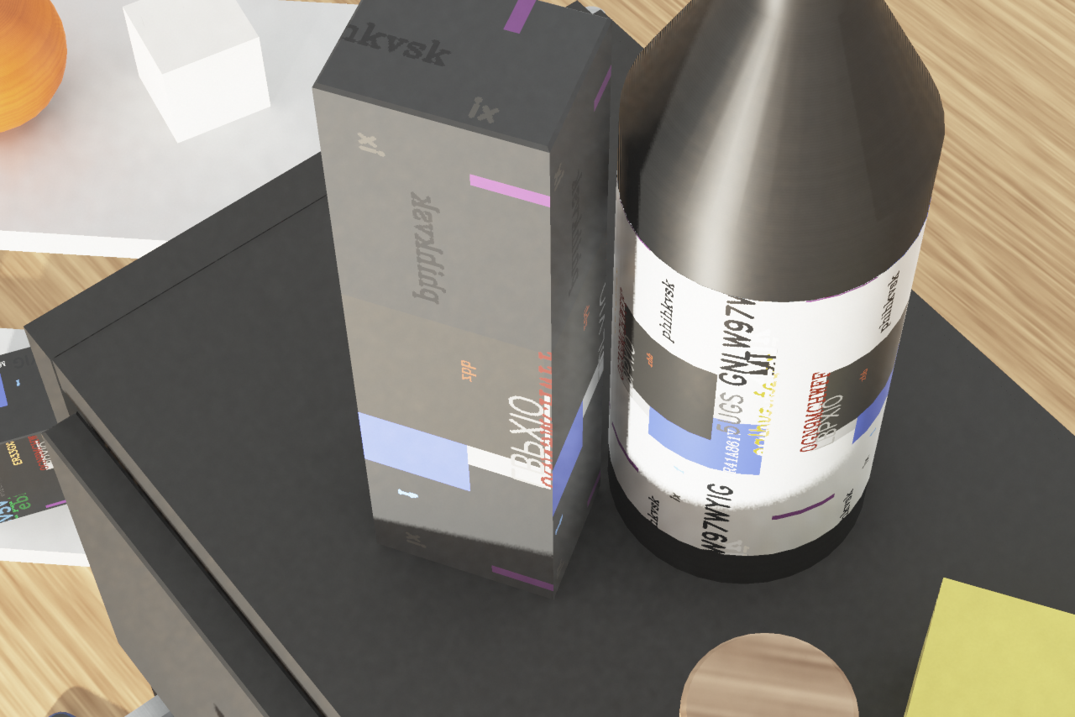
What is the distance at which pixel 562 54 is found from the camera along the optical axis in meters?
0.425

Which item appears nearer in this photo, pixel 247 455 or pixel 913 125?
pixel 913 125

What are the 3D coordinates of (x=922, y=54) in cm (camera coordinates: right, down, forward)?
(26.4, -20.8, 148.3)

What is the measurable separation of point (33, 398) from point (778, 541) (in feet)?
2.478

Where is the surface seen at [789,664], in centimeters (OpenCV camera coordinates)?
(5.5, 6.6, 46.8)

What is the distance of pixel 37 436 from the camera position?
120.6 cm

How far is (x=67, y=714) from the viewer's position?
3.938ft

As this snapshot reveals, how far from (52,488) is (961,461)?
2.549 feet

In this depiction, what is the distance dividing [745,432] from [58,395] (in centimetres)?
22.2

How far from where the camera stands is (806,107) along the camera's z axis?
16.90 inches

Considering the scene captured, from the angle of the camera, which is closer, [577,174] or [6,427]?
[577,174]

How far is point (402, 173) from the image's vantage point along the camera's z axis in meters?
0.434

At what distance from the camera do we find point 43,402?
1216 millimetres

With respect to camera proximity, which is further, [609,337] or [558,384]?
[609,337]

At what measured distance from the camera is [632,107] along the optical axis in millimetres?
458

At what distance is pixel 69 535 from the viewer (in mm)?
1257

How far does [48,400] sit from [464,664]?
0.716m
